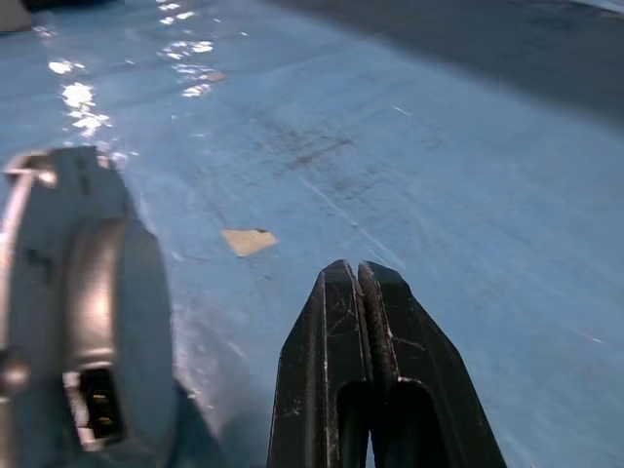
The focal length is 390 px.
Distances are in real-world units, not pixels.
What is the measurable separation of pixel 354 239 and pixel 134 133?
225 mm

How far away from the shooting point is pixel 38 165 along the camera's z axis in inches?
3.21

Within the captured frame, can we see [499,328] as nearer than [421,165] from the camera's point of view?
Yes

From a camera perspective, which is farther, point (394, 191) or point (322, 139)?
point (322, 139)

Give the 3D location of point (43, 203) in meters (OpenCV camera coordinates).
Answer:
(-0.054, -0.007, 0.077)

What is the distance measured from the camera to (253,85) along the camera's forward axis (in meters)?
0.36

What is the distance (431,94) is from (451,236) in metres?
0.16

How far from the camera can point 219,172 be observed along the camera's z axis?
274 millimetres

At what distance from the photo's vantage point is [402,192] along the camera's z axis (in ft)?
0.79

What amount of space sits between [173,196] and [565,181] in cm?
24.9

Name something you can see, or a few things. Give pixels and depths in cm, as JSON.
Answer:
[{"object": "lid", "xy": [83, 312], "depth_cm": 7.5}]

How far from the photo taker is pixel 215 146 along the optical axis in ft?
0.98

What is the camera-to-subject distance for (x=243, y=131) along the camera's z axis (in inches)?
12.21

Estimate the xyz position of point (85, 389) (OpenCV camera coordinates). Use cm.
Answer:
(-4.2, 2.8, 7.1)

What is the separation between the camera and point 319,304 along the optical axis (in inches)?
3.02

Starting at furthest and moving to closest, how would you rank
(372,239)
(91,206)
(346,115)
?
(346,115), (372,239), (91,206)

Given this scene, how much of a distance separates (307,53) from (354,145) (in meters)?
0.18

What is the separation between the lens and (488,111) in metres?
0.29
